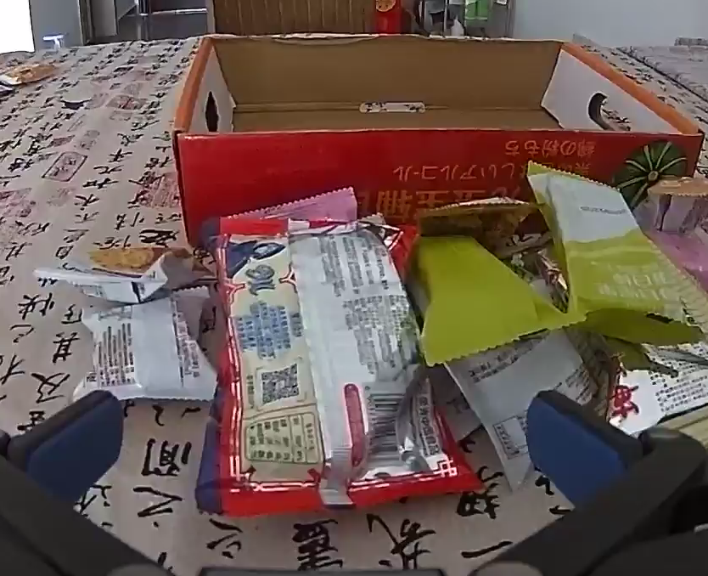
3D distance between the spot at pixel (193, 313) and the spot at pixel (564, 340)	165 mm
the red-edged packet at pixel (330, 361) depth (from camera)	224 mm
straight-line distance the spot at pixel (435, 463) to the spot at pixel (78, 525)	174 mm
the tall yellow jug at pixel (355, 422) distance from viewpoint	No tall yellow jug in this image
light-green bar (x, y)	(610, 251)
